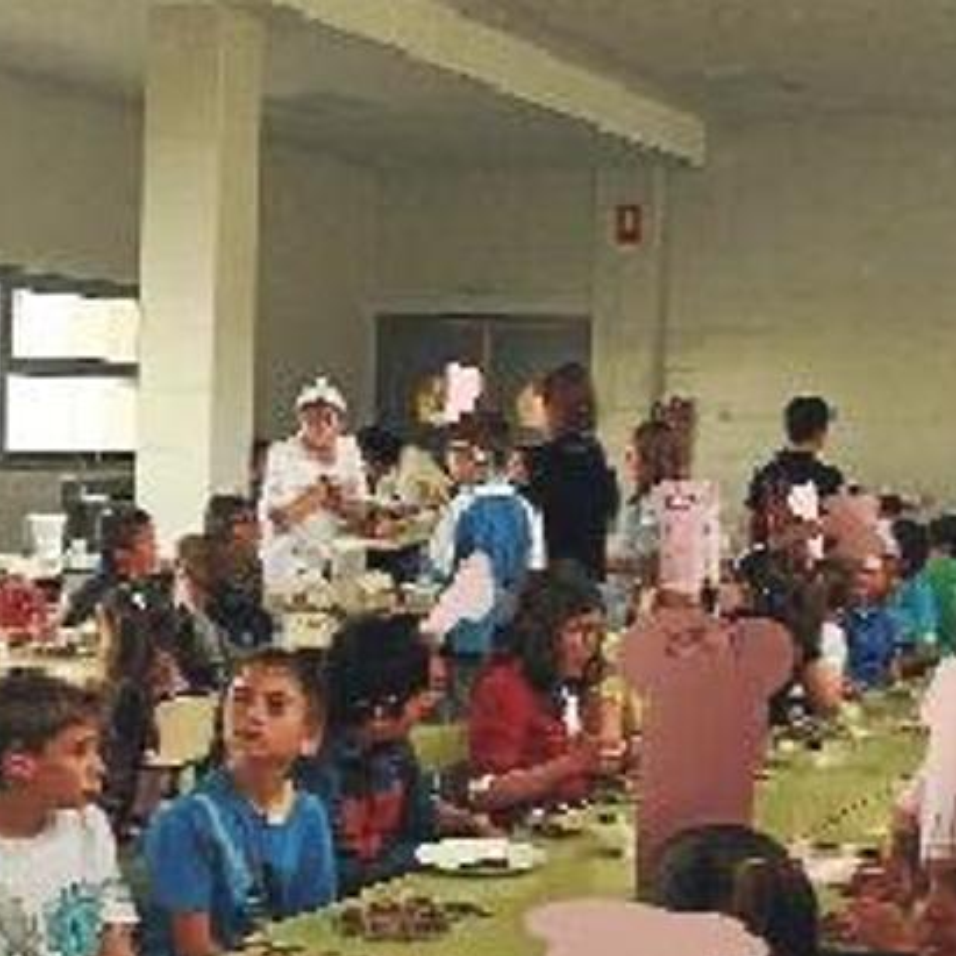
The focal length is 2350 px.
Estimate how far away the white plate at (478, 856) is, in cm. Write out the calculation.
Edges: (414, 858), (542, 855)
Actual size ≈ 21.8 cm
Apparent size = sqrt((542 - 414)^2 + (858 - 855)^2) = 128 px
Depth = focal length * actual size / apparent size = 2350 * 21.8 / 128 = 400.2 cm
